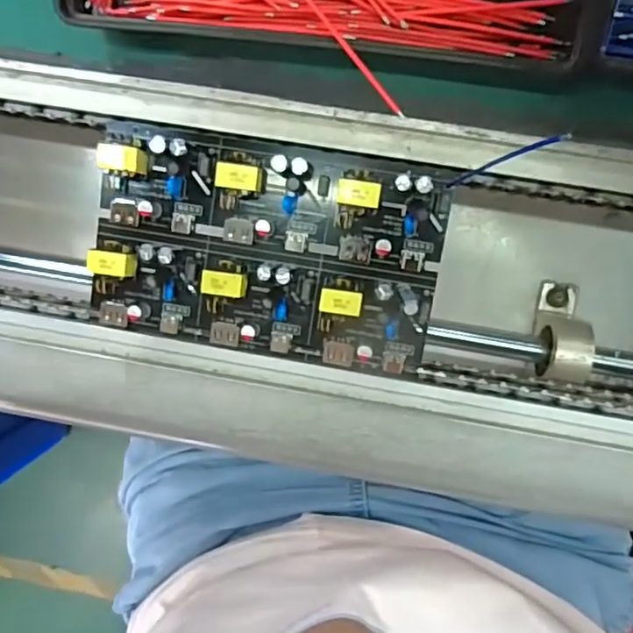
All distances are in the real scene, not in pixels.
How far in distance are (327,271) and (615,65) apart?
133 mm

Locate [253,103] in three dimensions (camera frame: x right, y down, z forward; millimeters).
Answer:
(-26, -89, 241)

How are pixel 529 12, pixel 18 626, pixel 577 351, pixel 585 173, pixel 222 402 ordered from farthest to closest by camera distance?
pixel 18 626 → pixel 577 351 → pixel 222 402 → pixel 585 173 → pixel 529 12

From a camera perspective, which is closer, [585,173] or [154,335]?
[585,173]

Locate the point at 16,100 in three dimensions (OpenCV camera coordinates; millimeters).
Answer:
(-135, -97, 261)

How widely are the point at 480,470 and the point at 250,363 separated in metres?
0.11

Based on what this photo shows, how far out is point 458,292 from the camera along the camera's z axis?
0.36 metres

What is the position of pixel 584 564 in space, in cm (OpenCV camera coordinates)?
(17.7, 16.4, 38.2)

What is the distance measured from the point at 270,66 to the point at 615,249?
9.22 inches

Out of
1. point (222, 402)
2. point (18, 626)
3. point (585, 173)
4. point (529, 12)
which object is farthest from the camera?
point (18, 626)

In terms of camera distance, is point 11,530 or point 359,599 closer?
point 359,599

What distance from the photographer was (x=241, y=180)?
24.3 cm

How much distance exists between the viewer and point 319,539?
1.135ft

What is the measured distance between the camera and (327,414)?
0.25 metres

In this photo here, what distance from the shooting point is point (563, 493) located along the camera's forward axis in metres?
0.26

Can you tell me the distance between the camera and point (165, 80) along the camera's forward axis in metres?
0.24

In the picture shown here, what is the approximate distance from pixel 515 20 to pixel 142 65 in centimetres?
15.1

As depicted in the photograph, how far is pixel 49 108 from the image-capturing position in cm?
26.3

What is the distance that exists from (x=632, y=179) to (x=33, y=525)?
1205 millimetres

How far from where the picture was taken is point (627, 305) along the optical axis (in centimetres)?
35.0

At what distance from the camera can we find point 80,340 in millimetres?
268

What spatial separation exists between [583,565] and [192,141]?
0.36 meters

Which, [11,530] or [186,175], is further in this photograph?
[11,530]
